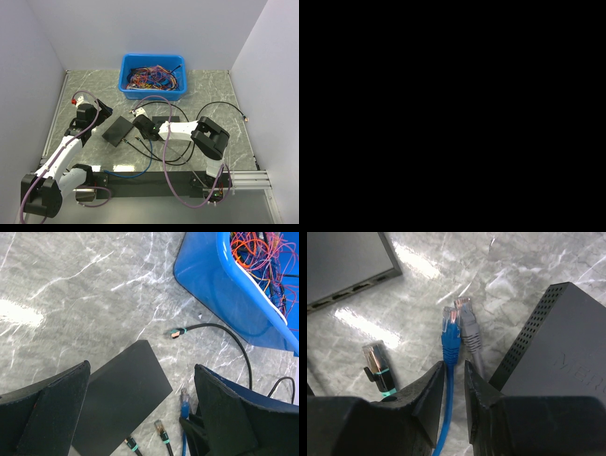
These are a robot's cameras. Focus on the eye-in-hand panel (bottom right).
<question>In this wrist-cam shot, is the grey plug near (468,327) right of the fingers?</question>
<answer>Yes.</answer>
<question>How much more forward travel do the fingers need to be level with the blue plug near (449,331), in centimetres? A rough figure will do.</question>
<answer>Roughly 1 centimetre.</answer>
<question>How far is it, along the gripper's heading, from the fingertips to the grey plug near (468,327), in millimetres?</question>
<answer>Roughly 16 millimetres.</answer>
